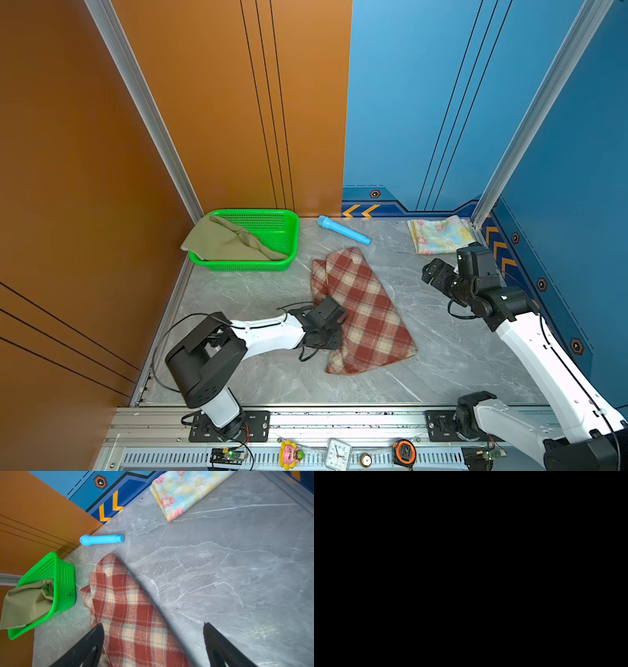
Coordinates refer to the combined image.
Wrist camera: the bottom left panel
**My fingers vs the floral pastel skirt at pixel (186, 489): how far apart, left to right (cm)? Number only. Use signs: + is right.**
10.4

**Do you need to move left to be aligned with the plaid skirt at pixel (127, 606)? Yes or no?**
Yes

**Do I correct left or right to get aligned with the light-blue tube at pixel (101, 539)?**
left

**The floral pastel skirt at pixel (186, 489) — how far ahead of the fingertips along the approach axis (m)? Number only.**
0.324

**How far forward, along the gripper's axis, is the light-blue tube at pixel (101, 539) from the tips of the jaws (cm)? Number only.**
39.0

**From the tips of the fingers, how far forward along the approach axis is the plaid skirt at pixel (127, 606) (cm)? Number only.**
18.9

